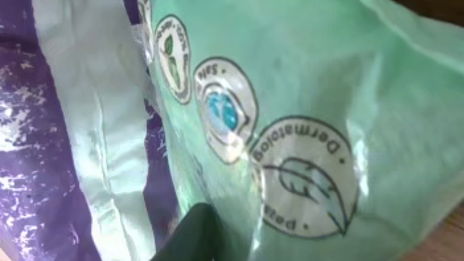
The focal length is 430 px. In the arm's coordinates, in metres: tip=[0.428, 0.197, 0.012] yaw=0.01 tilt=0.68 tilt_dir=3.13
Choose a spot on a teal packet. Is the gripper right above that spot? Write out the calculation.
Teal packet: at (345, 109)
Going straight down, the gripper lands at: (316, 179)
Gap right in the image ~ 0.020 m
Gap up in the image ~ 0.040 m
Image right, in the arm's axes = (cos(yaw), sin(yaw)) = (cos(0.01), sin(0.01)) = (1.000, 0.010)
Image up, in the arm's axes = (-sin(yaw), cos(yaw)) = (-0.010, 1.000)
Move = gap right * image right + gap up * image up = 0.020 * (1.000, 0.010) + 0.040 * (-0.010, 1.000) = (0.020, 0.040) m
New position = tip + move = (0.428, 0.197) + (0.020, 0.040) = (0.448, 0.237) m
Distance to move = sqrt(0.020**2 + 0.040**2) = 0.045 m
Lined up (within 0.02 m)? 0.045 >= 0.02, so no
